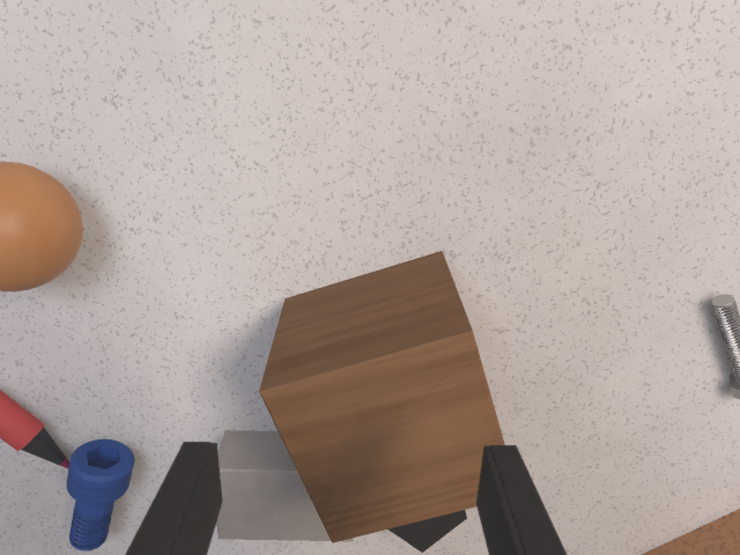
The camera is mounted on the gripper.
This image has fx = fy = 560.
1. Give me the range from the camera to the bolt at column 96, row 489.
About 0.227 m.
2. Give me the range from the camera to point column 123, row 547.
About 0.274 m.
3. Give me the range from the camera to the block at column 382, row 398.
About 0.164 m.
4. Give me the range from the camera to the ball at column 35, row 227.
About 0.172 m.
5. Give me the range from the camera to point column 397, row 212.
About 0.208 m.
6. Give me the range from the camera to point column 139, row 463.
About 0.253 m.
